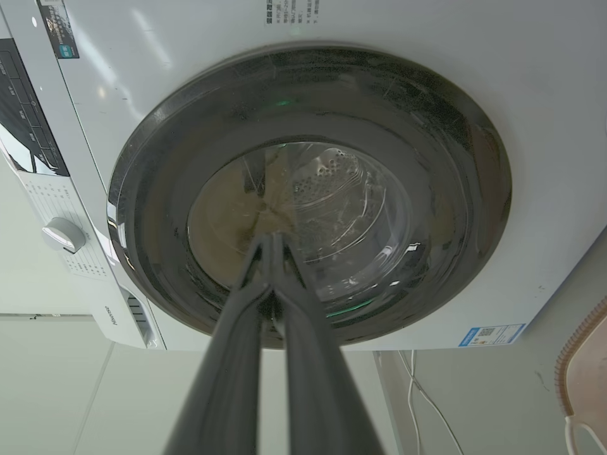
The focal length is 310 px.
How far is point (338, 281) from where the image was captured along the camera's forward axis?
55.7 centimetres

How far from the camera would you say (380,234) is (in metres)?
0.492

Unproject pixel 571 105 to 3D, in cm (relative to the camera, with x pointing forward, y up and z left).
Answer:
(38.2, 13.9, -30.4)

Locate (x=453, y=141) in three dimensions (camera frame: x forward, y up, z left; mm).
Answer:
(345, 90, -154)

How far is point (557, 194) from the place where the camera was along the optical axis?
0.461m

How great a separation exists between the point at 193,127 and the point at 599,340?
1.798 feet

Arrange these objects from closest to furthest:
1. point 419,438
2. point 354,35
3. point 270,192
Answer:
point 354,35 < point 270,192 < point 419,438

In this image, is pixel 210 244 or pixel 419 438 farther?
pixel 419 438

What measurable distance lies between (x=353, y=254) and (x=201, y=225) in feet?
0.842

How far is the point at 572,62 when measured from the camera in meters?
0.352

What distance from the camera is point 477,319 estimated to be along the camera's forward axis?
61.5 cm

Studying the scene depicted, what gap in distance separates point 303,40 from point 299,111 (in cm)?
6.3

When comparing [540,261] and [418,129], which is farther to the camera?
[540,261]

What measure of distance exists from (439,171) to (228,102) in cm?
24.3

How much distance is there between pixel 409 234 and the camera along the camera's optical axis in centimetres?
45.9

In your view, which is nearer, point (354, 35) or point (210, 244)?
point (354, 35)

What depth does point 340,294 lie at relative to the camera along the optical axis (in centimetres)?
55.6

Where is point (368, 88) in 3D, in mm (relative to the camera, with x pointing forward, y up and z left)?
(299, 129, -59)

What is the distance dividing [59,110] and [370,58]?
0.334 meters

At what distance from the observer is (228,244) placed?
47.4cm

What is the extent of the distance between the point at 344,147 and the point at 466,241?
0.221 metres

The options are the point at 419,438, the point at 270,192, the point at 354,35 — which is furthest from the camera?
the point at 419,438

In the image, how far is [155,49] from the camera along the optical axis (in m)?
0.282
